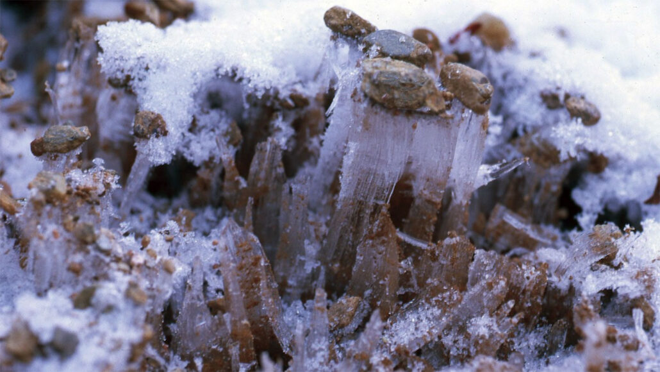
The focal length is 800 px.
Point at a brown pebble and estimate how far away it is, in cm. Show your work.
Position in the image: (400, 85)
Edges: (362, 70), (444, 102)
Size in the image = sqrt((444 - 362)^2 + (102 - 70)^2) = 88 px
Real size: about 1.9 cm
Distance = focal length * real size / size in the image = 800 * 1.9 / 88 = 17.3 cm
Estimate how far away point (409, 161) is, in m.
0.191
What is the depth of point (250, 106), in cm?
22.1
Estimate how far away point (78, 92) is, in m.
0.233
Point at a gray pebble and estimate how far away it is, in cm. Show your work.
Position in the image: (398, 47)
Edges: (364, 38), (432, 57)
Size in the image = sqrt((432 - 364)^2 + (57 - 38)^2) = 71 px
Real size: about 1.6 cm
Distance = focal length * real size / size in the image = 800 * 1.6 / 71 = 18.0 cm
